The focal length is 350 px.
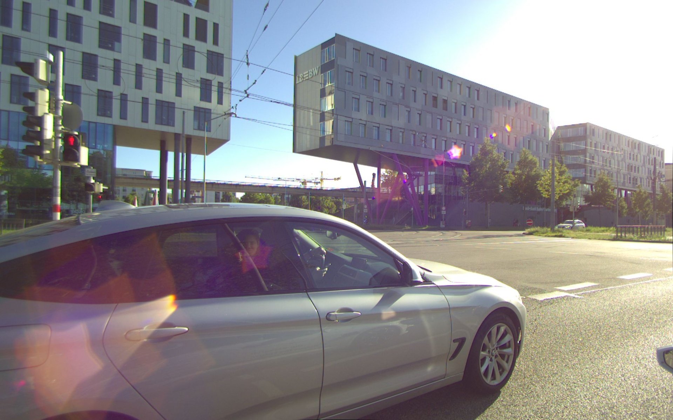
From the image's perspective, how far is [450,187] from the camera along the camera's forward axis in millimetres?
69638

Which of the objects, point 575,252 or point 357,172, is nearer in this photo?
point 575,252

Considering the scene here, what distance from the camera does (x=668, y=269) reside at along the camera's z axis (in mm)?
9761

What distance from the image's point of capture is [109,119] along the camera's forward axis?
121ft

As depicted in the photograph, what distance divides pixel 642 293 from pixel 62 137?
11.8 metres

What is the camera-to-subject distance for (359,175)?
70.2 metres

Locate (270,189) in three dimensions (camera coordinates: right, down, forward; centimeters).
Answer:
(-1375, -450, 6915)

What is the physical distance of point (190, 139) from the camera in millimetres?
44848

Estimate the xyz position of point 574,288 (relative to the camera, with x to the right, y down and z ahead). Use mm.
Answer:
(4893, 1513, 7176)

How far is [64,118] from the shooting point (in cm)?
729

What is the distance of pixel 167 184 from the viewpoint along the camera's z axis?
59282 mm

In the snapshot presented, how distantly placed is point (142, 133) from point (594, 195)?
284ft

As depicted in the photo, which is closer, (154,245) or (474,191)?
(154,245)

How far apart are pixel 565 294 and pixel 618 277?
128 inches

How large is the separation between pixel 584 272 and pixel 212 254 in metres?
9.88

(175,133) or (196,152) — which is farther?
(196,152)

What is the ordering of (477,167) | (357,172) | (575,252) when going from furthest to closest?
(357,172), (477,167), (575,252)

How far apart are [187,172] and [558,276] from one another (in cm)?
4248

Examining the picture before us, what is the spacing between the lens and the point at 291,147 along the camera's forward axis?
5898 cm

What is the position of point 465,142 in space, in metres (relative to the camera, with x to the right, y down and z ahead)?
(25.01, -13.26, 68.28)

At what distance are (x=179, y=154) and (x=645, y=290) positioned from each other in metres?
37.1

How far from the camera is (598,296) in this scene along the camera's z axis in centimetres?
657

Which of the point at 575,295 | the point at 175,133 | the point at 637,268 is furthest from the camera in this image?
the point at 175,133
